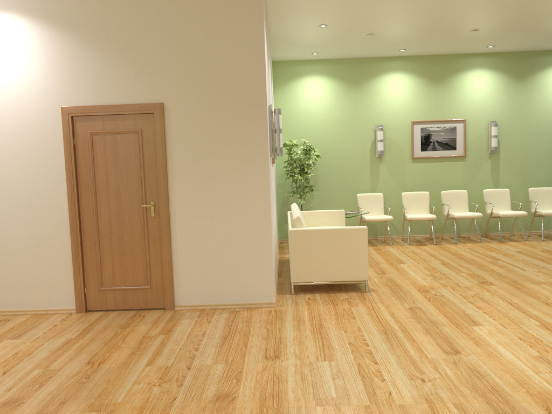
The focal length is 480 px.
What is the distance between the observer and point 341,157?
8869 mm

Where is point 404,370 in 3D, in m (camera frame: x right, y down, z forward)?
(0.90, 1.14, 3.34)

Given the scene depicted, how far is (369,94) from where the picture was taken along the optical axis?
8.76 meters

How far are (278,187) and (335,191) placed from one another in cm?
106

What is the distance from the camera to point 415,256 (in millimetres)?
7241

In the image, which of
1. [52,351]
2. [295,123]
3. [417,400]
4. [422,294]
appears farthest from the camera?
[295,123]

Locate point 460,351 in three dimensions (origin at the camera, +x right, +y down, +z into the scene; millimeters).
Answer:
(1403, 1099, 3643)

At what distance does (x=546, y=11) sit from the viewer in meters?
6.29

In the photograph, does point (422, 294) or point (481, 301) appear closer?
point (481, 301)

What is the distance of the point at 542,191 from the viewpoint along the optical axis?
28.4 ft

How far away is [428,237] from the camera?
8.96 metres

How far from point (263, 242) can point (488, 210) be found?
5.45m

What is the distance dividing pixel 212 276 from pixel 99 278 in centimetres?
117

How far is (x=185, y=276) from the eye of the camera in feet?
16.2

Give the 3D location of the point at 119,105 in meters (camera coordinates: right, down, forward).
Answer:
(-1.56, -1.01, 4.77)

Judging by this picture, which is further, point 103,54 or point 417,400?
point 103,54

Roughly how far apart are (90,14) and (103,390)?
139 inches

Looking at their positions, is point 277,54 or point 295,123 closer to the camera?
point 277,54

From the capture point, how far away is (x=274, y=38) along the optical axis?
7.17m

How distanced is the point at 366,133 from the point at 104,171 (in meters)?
5.33

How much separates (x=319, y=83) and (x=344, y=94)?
505 mm

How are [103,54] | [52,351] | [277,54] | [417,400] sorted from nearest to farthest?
[417,400] < [52,351] < [103,54] < [277,54]

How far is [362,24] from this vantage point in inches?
260
